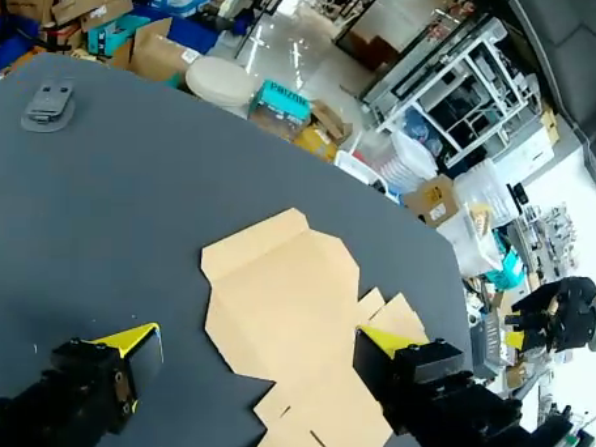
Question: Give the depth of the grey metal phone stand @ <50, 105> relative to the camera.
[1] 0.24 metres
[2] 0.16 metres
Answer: 1

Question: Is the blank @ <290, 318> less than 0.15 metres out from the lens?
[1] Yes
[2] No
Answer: 2

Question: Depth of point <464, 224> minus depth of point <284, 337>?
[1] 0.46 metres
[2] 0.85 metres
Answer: 2

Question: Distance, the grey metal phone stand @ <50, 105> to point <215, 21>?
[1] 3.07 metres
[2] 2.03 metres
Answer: 2

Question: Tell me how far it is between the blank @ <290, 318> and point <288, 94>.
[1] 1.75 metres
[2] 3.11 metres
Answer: 1

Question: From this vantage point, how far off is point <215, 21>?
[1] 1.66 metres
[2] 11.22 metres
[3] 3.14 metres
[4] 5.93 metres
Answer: 1

